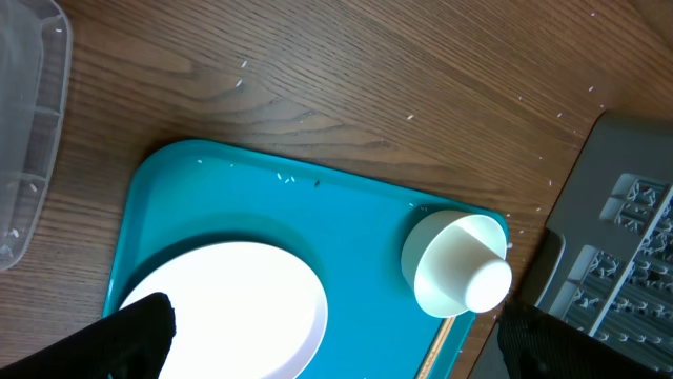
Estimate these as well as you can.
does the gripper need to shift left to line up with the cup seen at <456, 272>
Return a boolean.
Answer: false
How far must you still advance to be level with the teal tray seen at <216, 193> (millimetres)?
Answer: approximately 178 millimetres
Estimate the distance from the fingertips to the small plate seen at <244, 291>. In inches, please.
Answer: approximately 9.2 inches
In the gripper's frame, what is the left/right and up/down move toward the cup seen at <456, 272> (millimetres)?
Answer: right by 111 millimetres and down by 135 millimetres
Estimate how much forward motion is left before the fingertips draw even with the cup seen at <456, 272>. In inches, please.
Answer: approximately 7.1 inches
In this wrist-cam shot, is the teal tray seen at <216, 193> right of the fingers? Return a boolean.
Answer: false
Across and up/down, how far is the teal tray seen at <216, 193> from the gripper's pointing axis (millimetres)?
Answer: left by 99 millimetres and down by 52 millimetres
